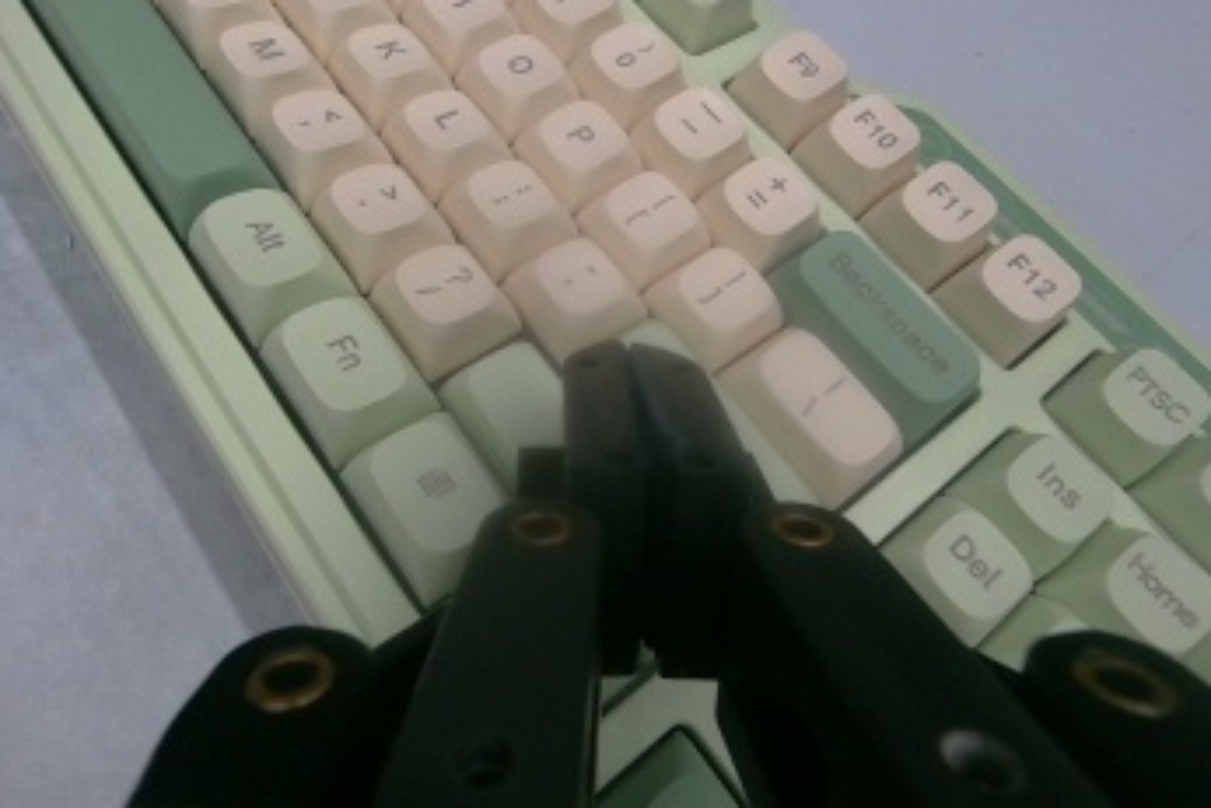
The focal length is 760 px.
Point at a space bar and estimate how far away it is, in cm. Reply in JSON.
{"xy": [187, 152], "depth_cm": 11.9}
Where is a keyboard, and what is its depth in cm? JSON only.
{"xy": [414, 176], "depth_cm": 12.9}
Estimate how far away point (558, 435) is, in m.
0.091
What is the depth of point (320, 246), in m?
0.116
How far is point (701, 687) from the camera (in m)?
0.095
